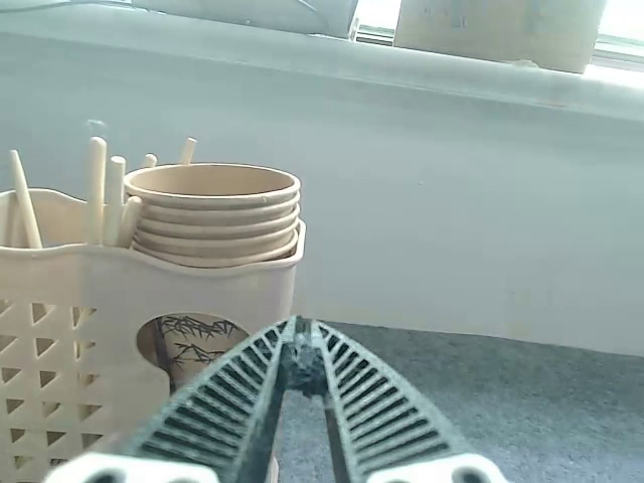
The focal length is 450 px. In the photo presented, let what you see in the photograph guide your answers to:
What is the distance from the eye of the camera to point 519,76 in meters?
0.39

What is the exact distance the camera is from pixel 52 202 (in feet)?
0.77

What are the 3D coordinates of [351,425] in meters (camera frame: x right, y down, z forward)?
(0.003, 0.034, 0.084)

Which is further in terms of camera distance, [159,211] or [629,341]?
[629,341]

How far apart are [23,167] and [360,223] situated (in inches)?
13.29

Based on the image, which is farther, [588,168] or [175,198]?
[588,168]

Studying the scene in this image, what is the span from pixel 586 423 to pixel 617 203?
0.688ft

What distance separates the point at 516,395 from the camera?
1.276 feet

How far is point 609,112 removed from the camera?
40.3 cm

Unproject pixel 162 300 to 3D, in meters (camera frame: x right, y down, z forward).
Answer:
(-0.067, 0.023, 0.178)

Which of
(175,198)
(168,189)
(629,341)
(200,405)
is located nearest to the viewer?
(200,405)

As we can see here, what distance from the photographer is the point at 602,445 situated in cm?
34.1

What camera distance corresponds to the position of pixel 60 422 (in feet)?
0.65

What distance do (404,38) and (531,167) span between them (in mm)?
173

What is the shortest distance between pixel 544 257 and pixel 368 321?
191mm

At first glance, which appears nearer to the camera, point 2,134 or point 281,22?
point 281,22

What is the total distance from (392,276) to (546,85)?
224 millimetres

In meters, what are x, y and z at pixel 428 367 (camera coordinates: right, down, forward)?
(0.087, 0.115, 0.416)

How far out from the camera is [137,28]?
390mm

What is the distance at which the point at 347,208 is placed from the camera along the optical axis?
1.482 ft

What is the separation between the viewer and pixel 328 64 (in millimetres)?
400

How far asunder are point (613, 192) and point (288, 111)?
0.32 meters

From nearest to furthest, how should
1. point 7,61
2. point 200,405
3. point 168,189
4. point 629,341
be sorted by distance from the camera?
1. point 200,405
2. point 168,189
3. point 7,61
4. point 629,341
